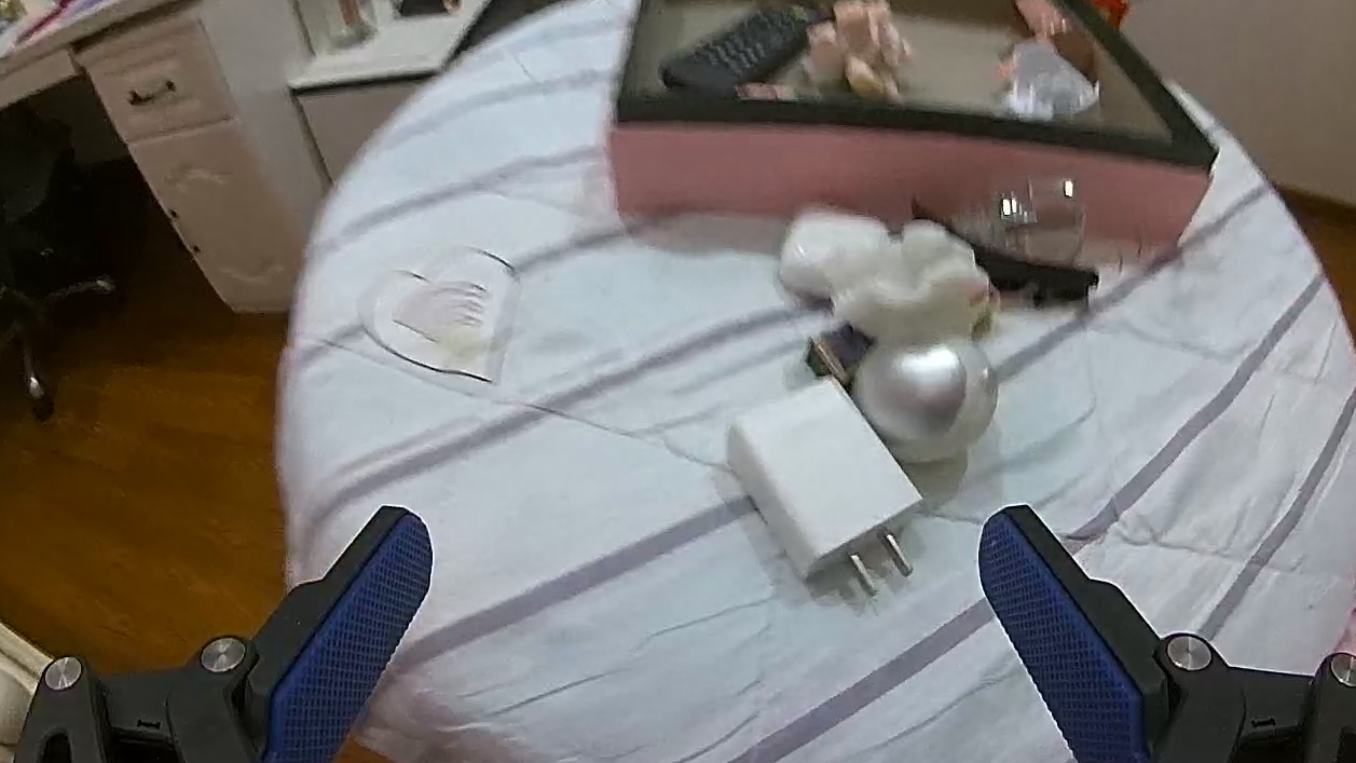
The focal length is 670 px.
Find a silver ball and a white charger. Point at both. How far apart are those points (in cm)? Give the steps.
Silver ball: at (928, 402), depth ≈ 18.3 cm
White charger: at (820, 475), depth ≈ 18.2 cm
Difference across the image ≈ 3.8 cm
Depth difference = 18.3 - 18.2 = 0.1 cm
Total distance = sqrt(difference across the image^2 + depth difference^2) = sqrt(3.8^2 + 0.1^2) = 3.8 cm
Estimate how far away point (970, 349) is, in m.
0.18
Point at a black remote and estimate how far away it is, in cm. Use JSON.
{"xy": [766, 41], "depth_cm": 33.9}
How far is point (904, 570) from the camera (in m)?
0.18
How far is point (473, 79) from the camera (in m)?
0.35
